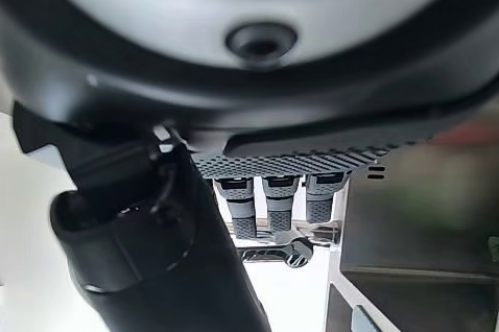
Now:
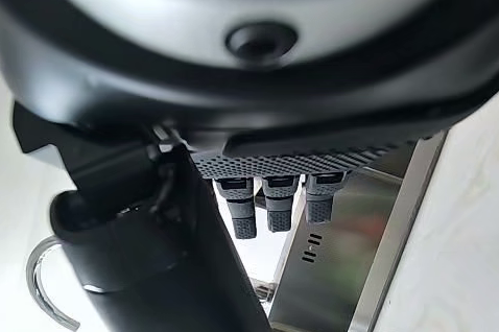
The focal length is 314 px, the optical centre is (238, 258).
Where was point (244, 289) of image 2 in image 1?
on the gripper
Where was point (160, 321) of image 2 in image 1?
on the gripper
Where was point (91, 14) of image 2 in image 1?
on the gripper
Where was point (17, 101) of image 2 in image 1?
on the gripper
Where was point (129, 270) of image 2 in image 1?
on the gripper
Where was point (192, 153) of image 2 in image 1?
on the gripper
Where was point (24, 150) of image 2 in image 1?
on the gripper
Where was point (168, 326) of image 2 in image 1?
on the gripper
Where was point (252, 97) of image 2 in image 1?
on the gripper
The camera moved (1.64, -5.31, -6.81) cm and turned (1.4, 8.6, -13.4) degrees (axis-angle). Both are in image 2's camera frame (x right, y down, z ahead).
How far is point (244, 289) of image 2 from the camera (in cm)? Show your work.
Match in image 1: it moves with the camera, so can't triangulate
Depth ~ 7.5 cm
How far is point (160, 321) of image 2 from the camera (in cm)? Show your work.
Match in image 1: it moves with the camera, so can't triangulate
Depth ~ 6.7 cm
